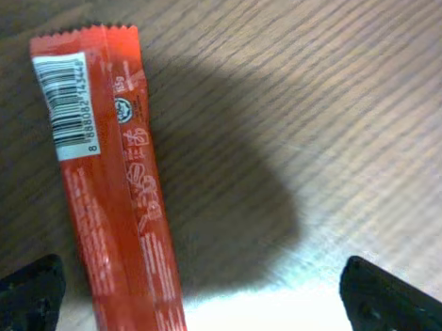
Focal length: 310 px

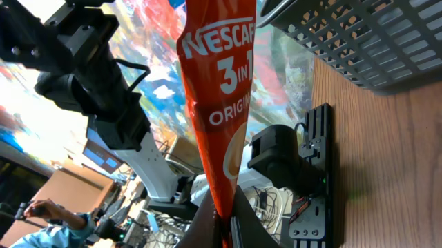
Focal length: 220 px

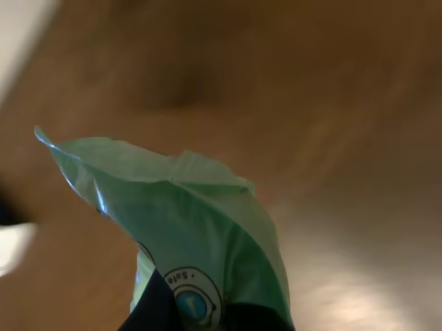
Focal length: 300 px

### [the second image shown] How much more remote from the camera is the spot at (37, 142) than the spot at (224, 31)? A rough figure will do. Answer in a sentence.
The additional distance from the camera to the spot at (37, 142), beyond the spot at (224, 31), is 104 inches.

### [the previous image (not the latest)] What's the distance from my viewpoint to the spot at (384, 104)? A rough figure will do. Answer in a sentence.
The distance between the lens and the spot at (384, 104) is 16 inches.

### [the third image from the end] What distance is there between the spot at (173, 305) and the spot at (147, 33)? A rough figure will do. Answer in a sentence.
Measured point to point, the spot at (173, 305) and the spot at (147, 33) are 4 inches apart.

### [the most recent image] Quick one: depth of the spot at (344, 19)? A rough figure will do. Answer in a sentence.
The distance from the camera to the spot at (344, 19) is 11 inches.

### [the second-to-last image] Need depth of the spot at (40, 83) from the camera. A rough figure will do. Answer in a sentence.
From the lens, the spot at (40, 83) is about 12 inches away.

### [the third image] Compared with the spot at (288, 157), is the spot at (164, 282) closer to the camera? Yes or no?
Yes.

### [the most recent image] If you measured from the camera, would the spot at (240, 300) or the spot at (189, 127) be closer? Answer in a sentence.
Comparing how far the spot at (240, 300) and the spot at (189, 127) are from the camera, the nearer is the spot at (240, 300).

